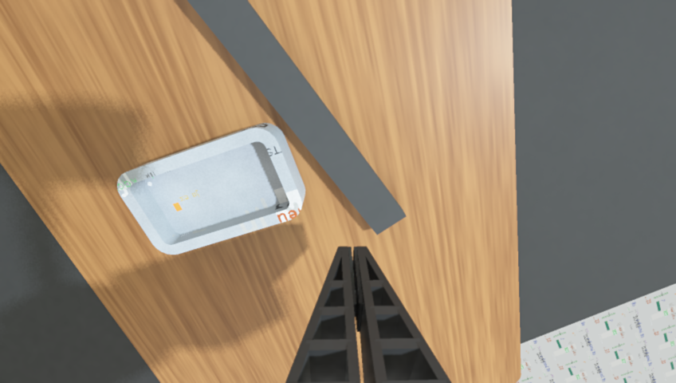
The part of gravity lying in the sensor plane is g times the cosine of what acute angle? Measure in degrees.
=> 69
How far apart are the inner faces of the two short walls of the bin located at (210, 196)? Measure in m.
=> 0.07
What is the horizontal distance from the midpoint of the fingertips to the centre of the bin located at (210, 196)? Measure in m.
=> 0.07
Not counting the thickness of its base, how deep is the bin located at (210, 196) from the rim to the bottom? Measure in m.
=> 0.01
